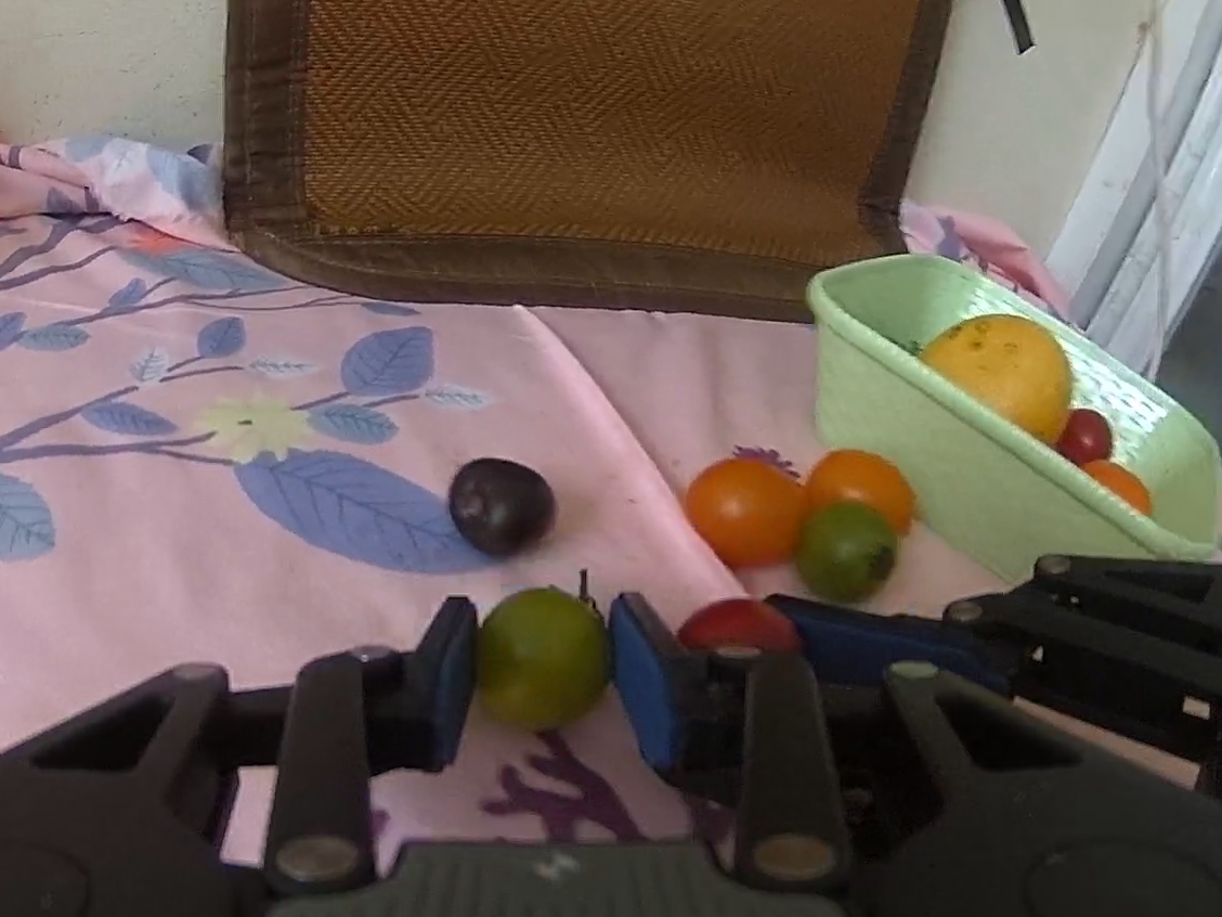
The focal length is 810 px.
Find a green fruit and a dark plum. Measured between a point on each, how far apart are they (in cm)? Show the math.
Green fruit: at (542, 659), depth ~ 13.9 cm
Dark plum: at (501, 507), depth ~ 18.8 cm
Difference in the image plane ~ 2.5 cm
Depth difference = 18.8 - 13.9 = 4.9 cm
Distance = sqrt(difference in the image plane**2 + depth difference**2) = sqrt(2.5**2 + 4.9**2) = 5.5 cm
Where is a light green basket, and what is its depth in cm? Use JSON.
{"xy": [915, 431], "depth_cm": 24.7}
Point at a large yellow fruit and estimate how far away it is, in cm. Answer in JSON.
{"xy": [999, 375], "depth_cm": 25.5}
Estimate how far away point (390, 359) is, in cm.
26.2
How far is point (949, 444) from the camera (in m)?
0.24
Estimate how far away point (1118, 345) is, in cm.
55.0
